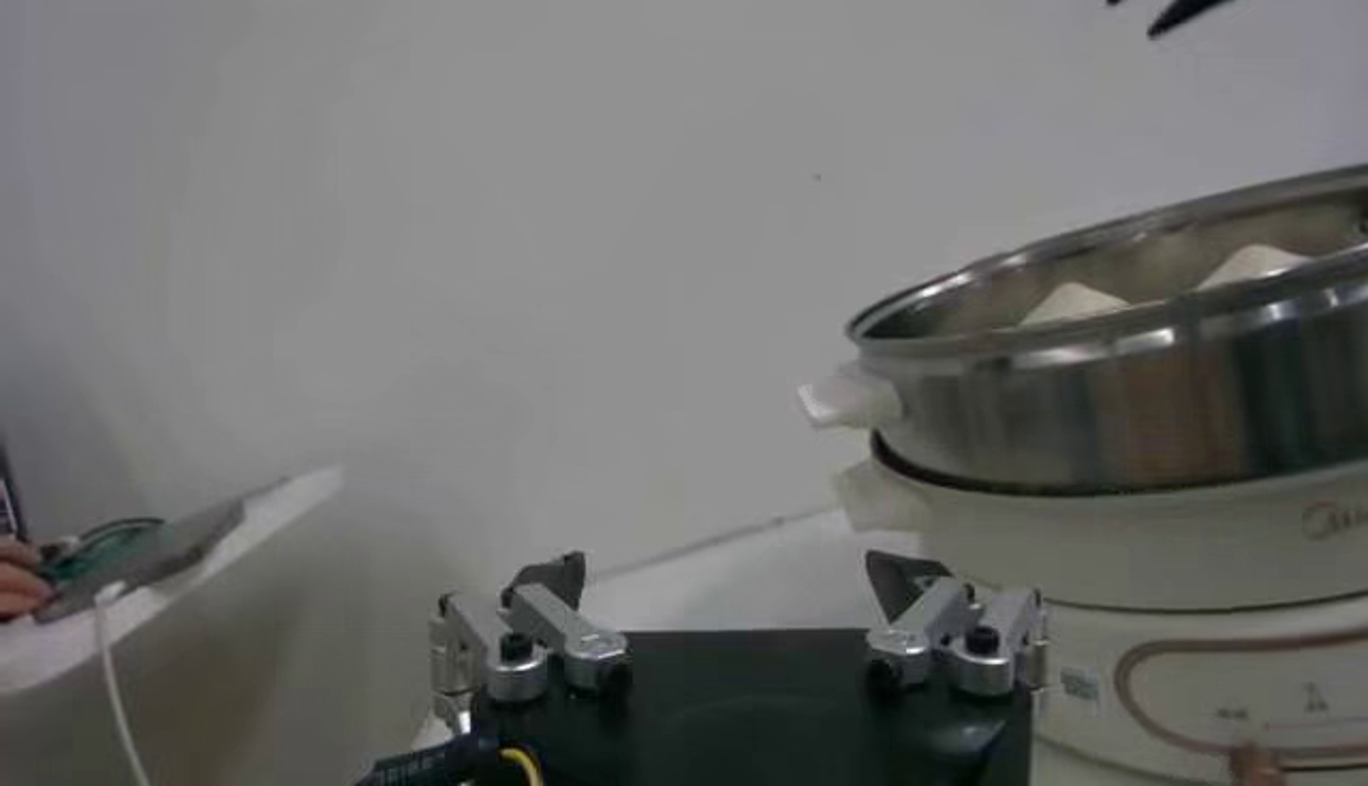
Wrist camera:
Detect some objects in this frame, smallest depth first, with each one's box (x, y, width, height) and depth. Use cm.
stainless steel steamer pot: [846, 167, 522, 329]; 24.5 cm
white electric cooker: [799, 169, 569, 617]; 25.2 cm

